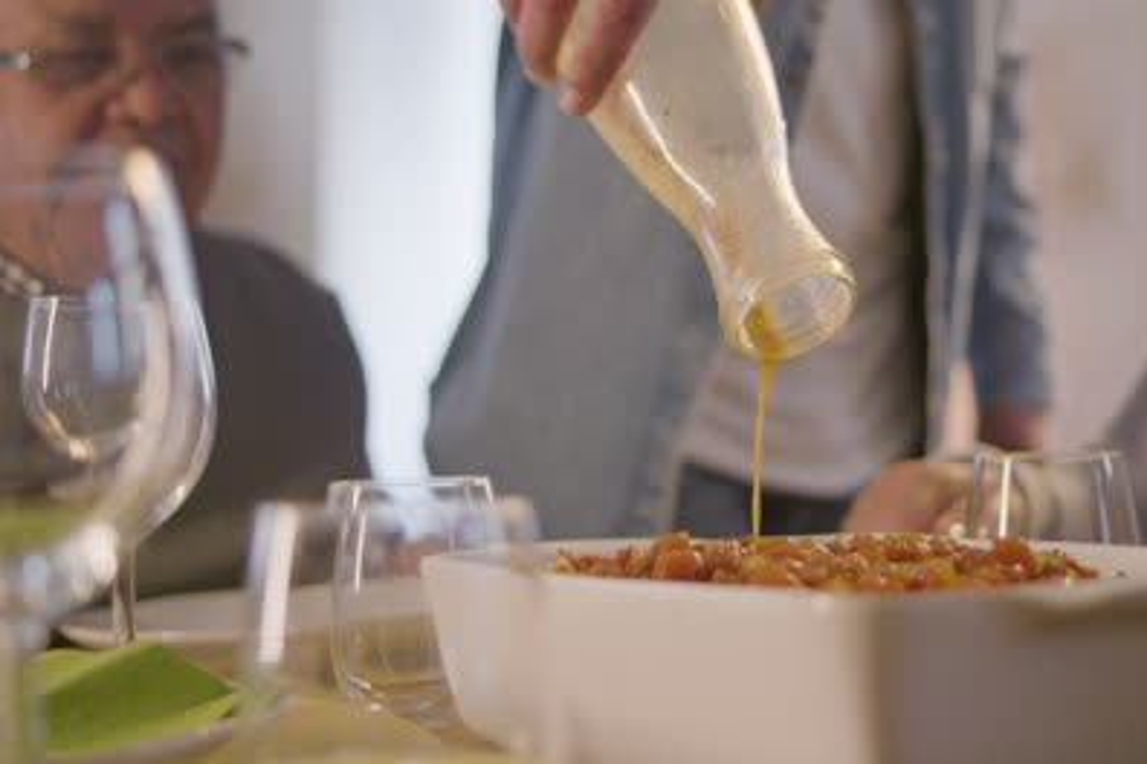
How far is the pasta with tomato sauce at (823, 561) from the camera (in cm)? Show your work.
Opposite edges: (549, 560), (1093, 567)
Actual size ≈ 20.6 cm
Apparent size = √((1093 - 549)² + (567 - 560)²) = 544 px
Focal length ≈ 1450 px
Depth = focal length × actual size / apparent size = 1450 × 20.6 / 544 = 54.9 cm
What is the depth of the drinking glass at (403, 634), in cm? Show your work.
Opposite edges: (442, 477), (442, 734)
Actual size ≈ 10.4 cm
Apparent size = 734 - 477 = 257 px
Depth = focal length × actual size / apparent size = 1450 × 10.4 / 257 = 58.7 cm
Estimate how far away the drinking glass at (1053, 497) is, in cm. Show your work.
Opposite edges: (967, 502), (1135, 502)
Actual size ≈ 8.8 cm
Apparent size = 1135 - 967 = 168 px
Depth = focal length × actual size / apparent size = 1450 × 8.8 / 168 = 76.0 cm
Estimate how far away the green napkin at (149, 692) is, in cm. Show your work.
Opposite edges: (42, 706), (235, 687)
Actual size ≈ 7.5 cm
Apparent size = √((235 - 42)² + (706 - 687)²) = 194 px
Depth = focal length × actual size / apparent size = 1450 × 7.5 / 194 = 56.1 cm
